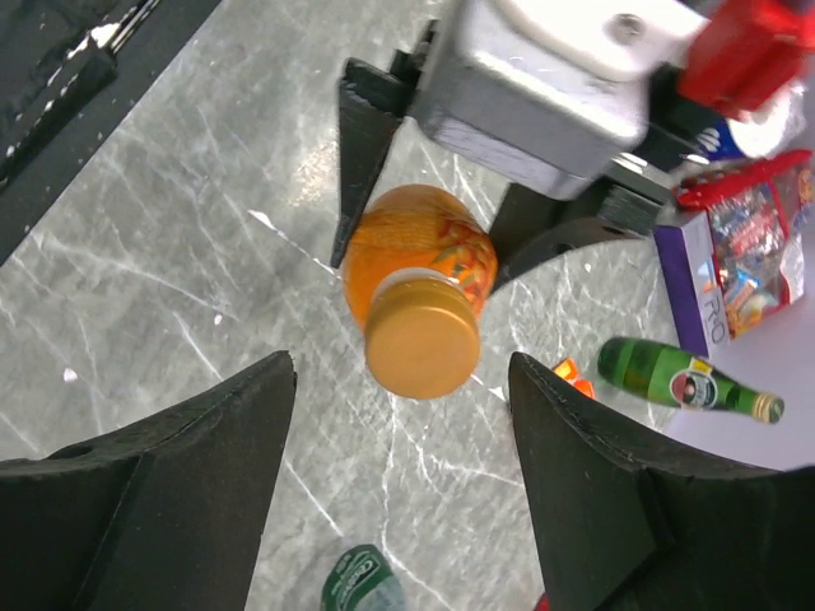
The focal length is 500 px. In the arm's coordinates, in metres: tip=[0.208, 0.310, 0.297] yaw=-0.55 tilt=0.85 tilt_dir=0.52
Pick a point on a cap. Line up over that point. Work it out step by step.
Cap: pixel (423, 344)
Spot straight below the gripper: (374, 350)
Gap right in the picture ≈ 0.014 m
Gap up in the picture ≈ 0.002 m
Picture right, in the arm's axes = (cos(yaw), sin(yaw)) = (cos(-0.55), sin(-0.55)) = (0.853, -0.523)
Picture up, in the arm's axes = (-sin(yaw), cos(yaw)) = (0.523, 0.853)
Move = gap right × picture right + gap up × picture up = 0.014 × (0.853, -0.523) + 0.002 × (0.523, 0.853) = (0.013, -0.006) m
Goal = tip + move = (0.208, 0.310) + (0.013, -0.006) = (0.221, 0.304) m
Distance to move = √(0.013² + (-0.006)²) = 0.014 m
Already lined up (within 0.02 m)? 0.014 < 0.02, so yes
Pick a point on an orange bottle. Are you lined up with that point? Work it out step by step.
Orange bottle: pixel (420, 266)
Spot straight below the gripper: (374, 350)
Gap right in the picture ≈ 0.025 m
Gap up in the picture ≈ 0.025 m
Picture right, in the arm's axes = (cos(yaw), sin(yaw)) = (cos(-0.55), sin(-0.55)) = (0.853, -0.523)
Picture up, in the arm's axes = (-sin(yaw), cos(yaw)) = (0.523, 0.853)
Move = gap right × picture right + gap up × picture up = 0.025 × (0.853, -0.523) + 0.025 × (0.523, 0.853) = (0.034, 0.008) m
Goal = tip + move = (0.208, 0.310) + (0.034, 0.008) = (0.242, 0.318) m
Distance to move = √(0.034² + 0.008²) = 0.035 m
Lined up (within 0.02 m)? 0.035 ≥ 0.02, so no
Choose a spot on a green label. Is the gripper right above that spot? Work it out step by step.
Green label: pixel (361, 569)
Spot straight below the gripper: (374, 350)
Gap right in the picture ≈ 0.072 m, after correcting for the viewing angle (in raw pixels, the point is left of the landing spot)
Gap up in the picture ≈ -0.248 m
Picture right, in the arm's axes = (cos(yaw), sin(yaw)) = (cos(-0.55), sin(-0.55)) = (0.853, -0.523)
Picture up, in the arm's axes = (-sin(yaw), cos(yaw)) = (0.523, 0.853)
Move = gap right × picture right + gap up × picture up = 0.072 × (0.853, -0.523) + (-0.248) × (0.523, 0.853) = (-0.068, -0.249) m
Goal = tip + move = (0.208, 0.310) + (-0.068, -0.249) = (0.140, 0.061) m
Distance to move = √((-0.068)² + (-0.249)²) = 0.258 m
Lined up (within 0.02 m)? 0.258 ≥ 0.02, so no
